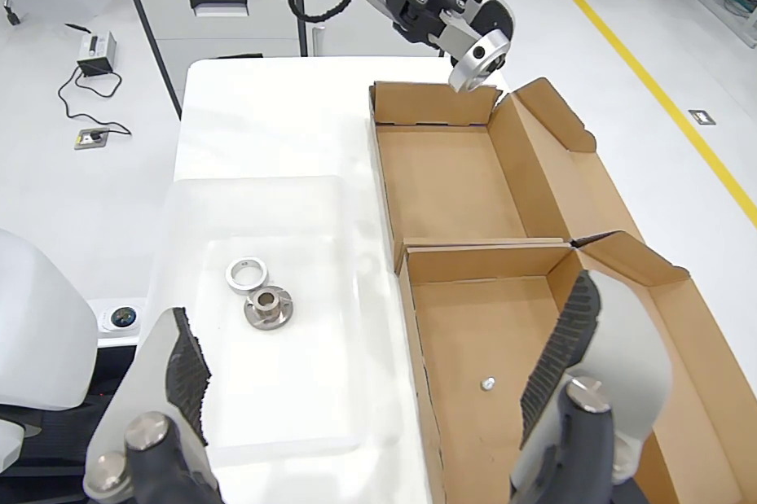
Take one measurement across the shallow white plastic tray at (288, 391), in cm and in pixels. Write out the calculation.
True size ≈ 30.6 cm
Edges: (238, 179), (264, 459)
Size in the image = √((264 - 238)² + (459 - 179)²) = 281 px
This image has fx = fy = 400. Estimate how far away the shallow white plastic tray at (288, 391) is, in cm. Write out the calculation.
Distance = focal length · true size / size in the image = 400 · 30.6 / 281 = 43.6 cm
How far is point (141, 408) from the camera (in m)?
0.085
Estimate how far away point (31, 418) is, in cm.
40.8
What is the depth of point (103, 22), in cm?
206.5
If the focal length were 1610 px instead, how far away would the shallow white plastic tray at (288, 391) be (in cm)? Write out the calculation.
Distance = focal length · true size / size in the image = 1610 · 30.6 / 281 = 175.3 cm
